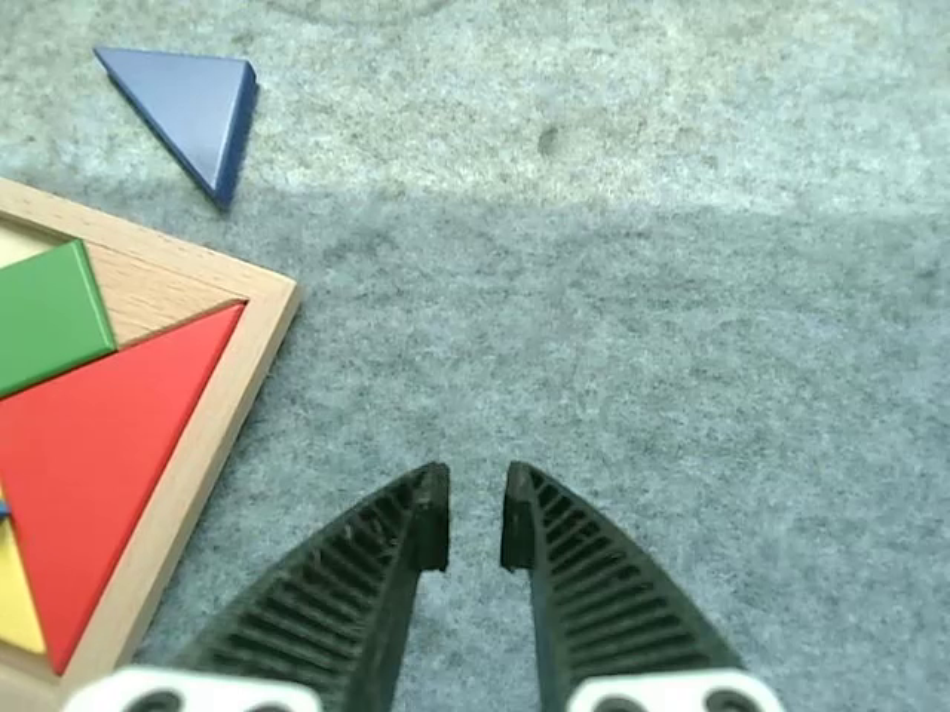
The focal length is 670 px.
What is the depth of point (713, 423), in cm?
17.9
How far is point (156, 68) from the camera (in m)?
0.197
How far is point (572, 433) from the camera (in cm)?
17.7
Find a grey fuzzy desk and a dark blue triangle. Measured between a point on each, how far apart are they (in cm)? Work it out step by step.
Grey fuzzy desk: pixel (711, 298), depth ~ 19.1 cm
Dark blue triangle: pixel (186, 98), depth ~ 19.4 cm
Difference across the image ~ 16.2 cm
Depth difference = 19.4 - 19.1 = 0.3 cm
Straight-line distance = sqrt(difference across the image**2 + depth difference**2) = sqrt(16.2**2 + 0.3**2) = 16.2 cm
